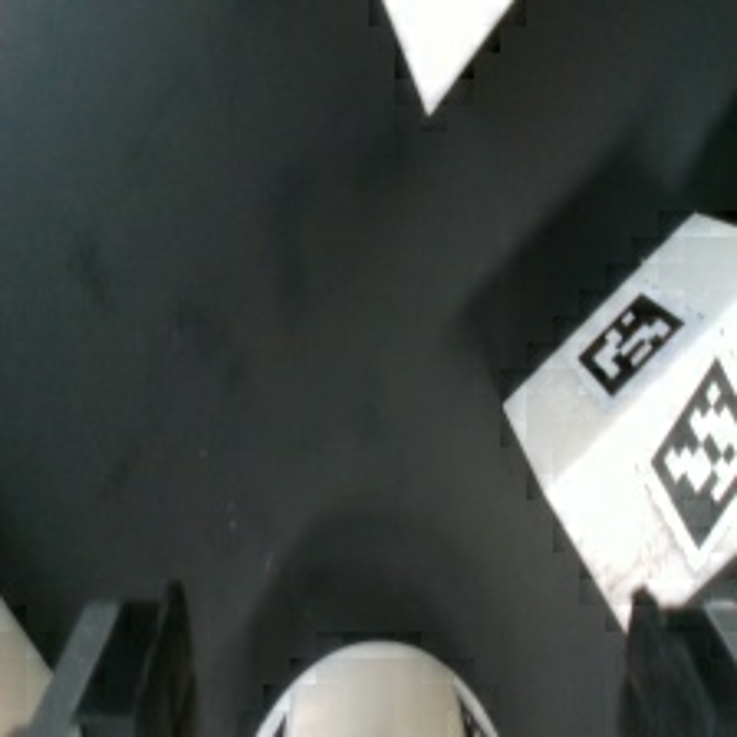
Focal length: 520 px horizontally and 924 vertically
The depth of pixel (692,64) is 14cm.
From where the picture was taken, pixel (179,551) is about 16cm away.
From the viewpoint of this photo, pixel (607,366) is 13cm away.
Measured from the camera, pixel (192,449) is 15cm away.
